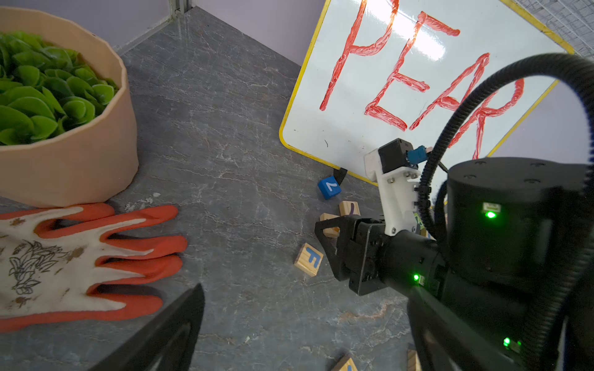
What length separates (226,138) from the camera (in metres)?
0.340

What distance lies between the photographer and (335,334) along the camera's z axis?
0.878 feet

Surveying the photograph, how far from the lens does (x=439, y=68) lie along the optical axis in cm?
30.0

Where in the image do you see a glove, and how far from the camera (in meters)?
(80,263), 0.191 meters

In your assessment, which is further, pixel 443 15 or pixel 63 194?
pixel 443 15

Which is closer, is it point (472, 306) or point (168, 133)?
point (472, 306)

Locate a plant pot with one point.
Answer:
[64,129]

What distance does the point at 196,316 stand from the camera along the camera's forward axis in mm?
93

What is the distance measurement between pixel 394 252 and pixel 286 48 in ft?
1.604

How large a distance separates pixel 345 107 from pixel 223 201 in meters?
0.225

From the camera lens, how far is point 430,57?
0.965ft

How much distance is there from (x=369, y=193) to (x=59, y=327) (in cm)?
42.5

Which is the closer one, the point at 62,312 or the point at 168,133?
the point at 62,312

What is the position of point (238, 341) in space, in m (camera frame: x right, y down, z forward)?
(-0.067, 0.161, 0.227)

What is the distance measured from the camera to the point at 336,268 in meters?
0.215

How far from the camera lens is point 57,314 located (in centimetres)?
17.4

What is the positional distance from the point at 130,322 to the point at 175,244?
7.4cm

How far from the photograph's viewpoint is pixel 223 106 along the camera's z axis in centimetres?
36.6

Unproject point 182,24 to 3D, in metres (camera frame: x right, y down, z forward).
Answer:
(-0.237, -0.301, 0.421)
